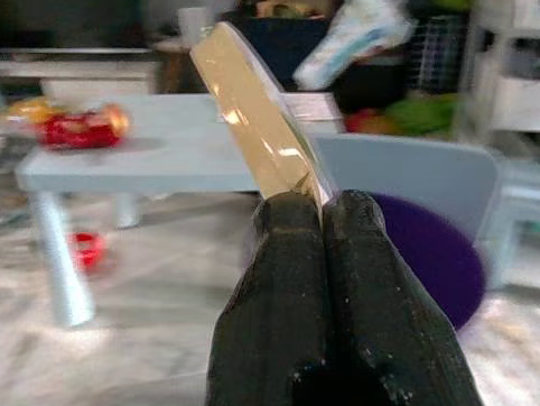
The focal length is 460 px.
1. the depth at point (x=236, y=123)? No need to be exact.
0.13 metres.
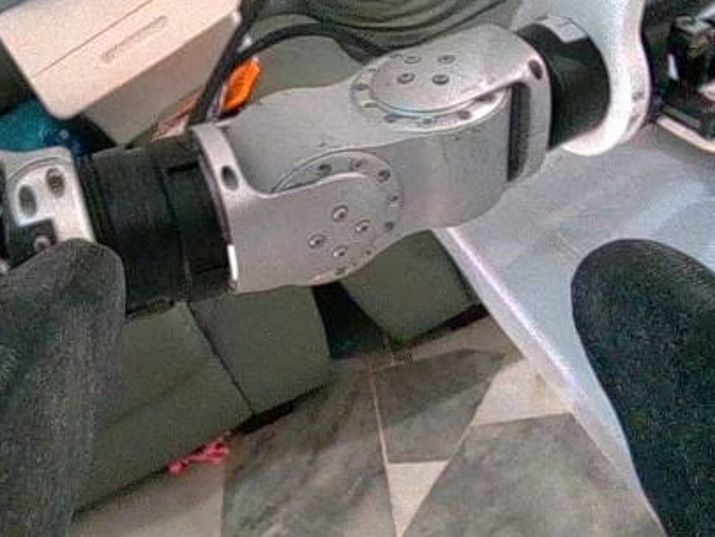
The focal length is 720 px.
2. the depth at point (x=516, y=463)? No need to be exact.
0.98 metres.
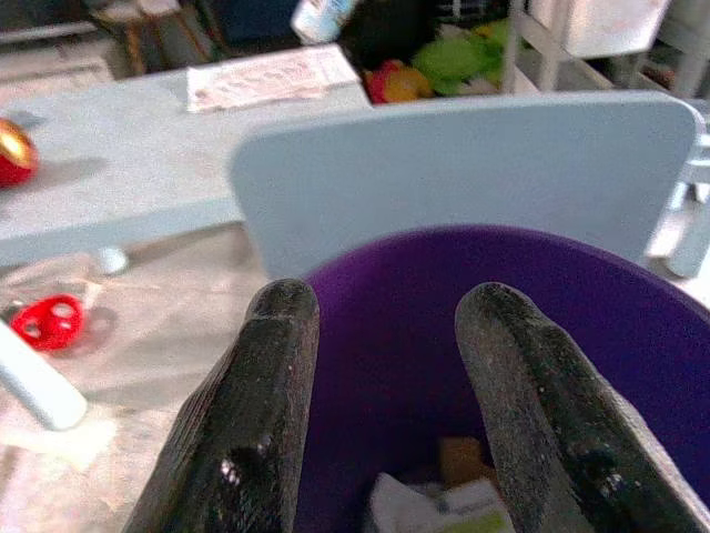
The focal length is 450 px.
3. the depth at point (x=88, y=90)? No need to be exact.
0.90 metres.
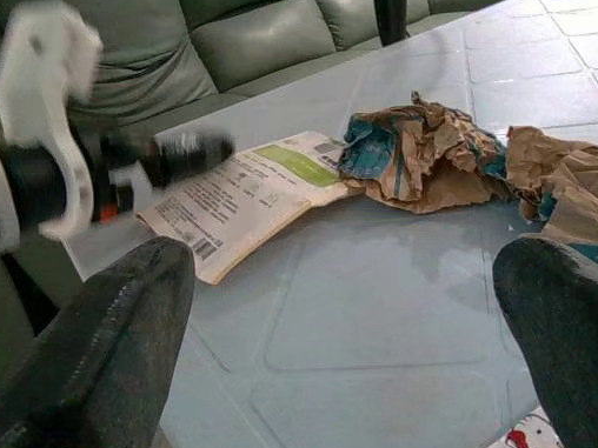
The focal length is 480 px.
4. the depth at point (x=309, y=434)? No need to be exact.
0.20 metres.
